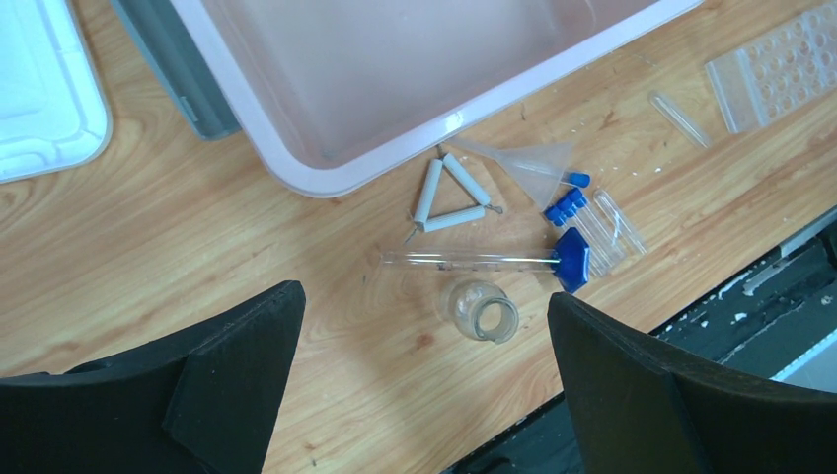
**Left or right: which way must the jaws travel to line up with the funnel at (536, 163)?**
right

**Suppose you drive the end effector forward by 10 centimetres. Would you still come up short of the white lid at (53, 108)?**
yep

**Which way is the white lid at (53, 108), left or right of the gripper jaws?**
left

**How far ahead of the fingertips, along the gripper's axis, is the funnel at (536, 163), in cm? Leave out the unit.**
20.4

